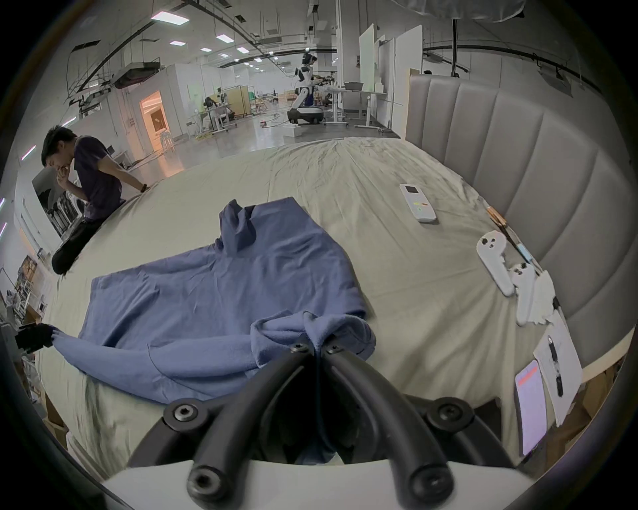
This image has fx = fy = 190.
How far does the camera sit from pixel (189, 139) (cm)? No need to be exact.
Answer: 412 cm
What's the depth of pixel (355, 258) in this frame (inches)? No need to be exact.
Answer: 12 in
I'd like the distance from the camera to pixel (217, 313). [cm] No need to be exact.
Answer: 24 cm
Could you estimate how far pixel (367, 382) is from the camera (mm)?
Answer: 61 mm
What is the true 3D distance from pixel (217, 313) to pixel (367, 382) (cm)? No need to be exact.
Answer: 25 cm
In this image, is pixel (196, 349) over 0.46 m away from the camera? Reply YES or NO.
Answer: NO
